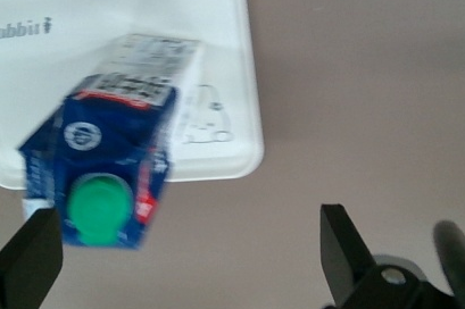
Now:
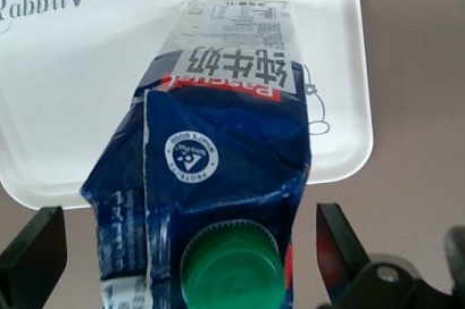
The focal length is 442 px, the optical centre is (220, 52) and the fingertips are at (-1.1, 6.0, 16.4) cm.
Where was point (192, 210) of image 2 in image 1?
[79, 164]
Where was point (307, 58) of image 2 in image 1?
[215, 84]
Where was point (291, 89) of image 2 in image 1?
[158, 103]
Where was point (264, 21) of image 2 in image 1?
[172, 55]
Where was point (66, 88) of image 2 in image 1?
[35, 93]
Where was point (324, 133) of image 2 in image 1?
[228, 141]
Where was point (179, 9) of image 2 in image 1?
[118, 42]
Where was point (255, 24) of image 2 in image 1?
[165, 57]
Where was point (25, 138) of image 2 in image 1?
[2, 130]
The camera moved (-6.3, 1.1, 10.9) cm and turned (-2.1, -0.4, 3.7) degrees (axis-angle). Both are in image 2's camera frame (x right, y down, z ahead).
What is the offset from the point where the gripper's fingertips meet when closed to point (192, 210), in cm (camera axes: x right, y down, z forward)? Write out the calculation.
Same point in image 1: (79, 164)
Lens distortion: small
With the camera's turn undone = (79, 164) rotated by (2.1, 0.4, -3.7) degrees = (91, 155)
Parallax in x = 91 - 192 = -101 px
Pixels from centre = 91 - 220 = -129 px
Depth = (focal length * move right - pixels from centre * move ahead) / parallax = (442 * (-6.3) - (-129) * 10.9) / (-101) = (-2784.6 - (-1406.1)) / (-101) = -1378.5 / (-101) = 13.6 cm
Right of the camera = (x - centre x) * depth / focal length = (192 - 220) * 13.6 / 442 = -0.9 cm
Down from the camera = (y - centre y) * depth / focal length = (210 - 52) * 13.6 / 442 = 4.9 cm
From the fingertips = (right, down, depth) - fingertips = (-0.9, 4.9, 13.6) - (-1.1, 6.0, 16.4) = (0.2, -1.1, -2.8) cm
If I closed now, would that point be between the fingertips? maybe
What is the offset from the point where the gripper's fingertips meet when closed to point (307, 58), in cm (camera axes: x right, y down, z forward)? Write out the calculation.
Same point in image 1: (215, 84)
Lens distortion: small
With the camera's turn undone = (215, 84) rotated by (2.1, 0.4, -3.7) degrees = (220, 68)
Parallax in x = 220 - 307 = -87 px
Pixels from centre = 220 - 220 = 0 px
Depth = (focal length * move right - pixels from centre * move ahead) / parallax = (442 * (-6.3) - 0 * 10.9) / (-87) = (-2784.6 - 0) / (-87) = -2784.6 / (-87) = 32.0 cm
Right of the camera = (x - centre x) * depth / focal length = (307 - 220) * 32.0 / 442 = 6.3 cm
Down from the camera = (y - centre y) * depth / focal length = (58 - 52) * 32.0 / 442 = 0.4 cm
From the fingertips = (right, down, depth) - fingertips = (6.3, 0.4, 32.0) - (-1.1, 6.0, 16.4) = (7.4, -5.6, 15.6) cm
If I closed now, would that point be between the fingertips? no
